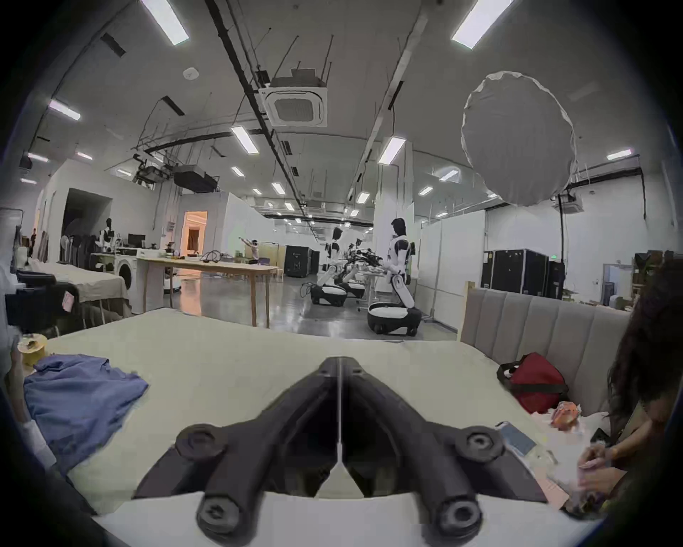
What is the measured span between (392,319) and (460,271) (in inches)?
53.48

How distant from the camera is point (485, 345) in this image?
88.1cm

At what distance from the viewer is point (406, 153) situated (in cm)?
578.7

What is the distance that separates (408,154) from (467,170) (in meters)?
2.74

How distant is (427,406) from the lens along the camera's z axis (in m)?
0.57

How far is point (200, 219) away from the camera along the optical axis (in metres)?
6.45

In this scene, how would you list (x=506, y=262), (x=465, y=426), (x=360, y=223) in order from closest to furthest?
(x=465, y=426) < (x=506, y=262) < (x=360, y=223)

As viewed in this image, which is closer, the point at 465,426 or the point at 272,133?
the point at 465,426

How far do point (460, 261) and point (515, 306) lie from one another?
2311 millimetres

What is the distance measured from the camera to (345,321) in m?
3.24

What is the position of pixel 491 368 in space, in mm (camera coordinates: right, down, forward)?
(778, 493, 779)

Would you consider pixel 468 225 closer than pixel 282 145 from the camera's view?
Yes

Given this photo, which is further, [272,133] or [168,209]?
[168,209]

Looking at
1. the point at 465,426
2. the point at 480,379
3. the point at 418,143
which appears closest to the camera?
the point at 465,426

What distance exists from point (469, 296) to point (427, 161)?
23.319 ft

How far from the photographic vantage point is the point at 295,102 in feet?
7.51

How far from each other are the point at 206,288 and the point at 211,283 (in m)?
0.80

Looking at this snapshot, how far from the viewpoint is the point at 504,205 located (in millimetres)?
5834

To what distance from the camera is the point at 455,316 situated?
2788 mm

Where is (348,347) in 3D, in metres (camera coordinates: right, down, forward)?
(0.037, 0.415, 1.092)

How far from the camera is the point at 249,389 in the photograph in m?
0.59

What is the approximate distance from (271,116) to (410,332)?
13.236 feet

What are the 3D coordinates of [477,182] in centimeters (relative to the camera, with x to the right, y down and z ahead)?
(569.2, -379.2, 668.0)
